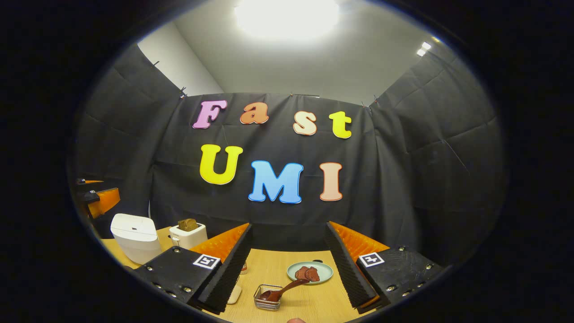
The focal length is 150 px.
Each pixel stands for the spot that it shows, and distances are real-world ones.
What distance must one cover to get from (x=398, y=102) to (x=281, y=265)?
4.900ft

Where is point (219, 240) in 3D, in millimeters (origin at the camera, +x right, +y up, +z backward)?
(-62, -78, -101)

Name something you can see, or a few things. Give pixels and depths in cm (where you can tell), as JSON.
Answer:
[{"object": "pale wooden table", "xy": [273, 269], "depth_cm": 48.9}, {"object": "light wooden table", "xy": [310, 305]}, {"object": "brown spoon", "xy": [267, 297]}, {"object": "dark wooden spoon", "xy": [283, 290]}, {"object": "pale green plate", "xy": [325, 272]}]

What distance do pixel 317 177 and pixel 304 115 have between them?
57.1cm

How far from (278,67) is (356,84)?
1457 mm

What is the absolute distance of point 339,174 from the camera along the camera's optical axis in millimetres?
983

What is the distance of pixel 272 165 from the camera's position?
984mm

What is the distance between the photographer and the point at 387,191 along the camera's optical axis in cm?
82.4

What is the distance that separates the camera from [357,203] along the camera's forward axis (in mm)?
904

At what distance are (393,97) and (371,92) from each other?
67.35 inches

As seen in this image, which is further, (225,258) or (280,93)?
(280,93)

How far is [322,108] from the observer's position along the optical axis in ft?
3.783

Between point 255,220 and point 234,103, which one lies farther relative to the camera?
point 234,103

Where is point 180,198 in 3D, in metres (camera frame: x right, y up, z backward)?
(-0.858, -0.314, -0.868)

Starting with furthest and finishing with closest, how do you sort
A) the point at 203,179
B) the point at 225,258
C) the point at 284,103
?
the point at 284,103, the point at 203,179, the point at 225,258

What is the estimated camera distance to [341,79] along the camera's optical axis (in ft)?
6.800

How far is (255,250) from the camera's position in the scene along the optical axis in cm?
67.9

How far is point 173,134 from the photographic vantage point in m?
0.989
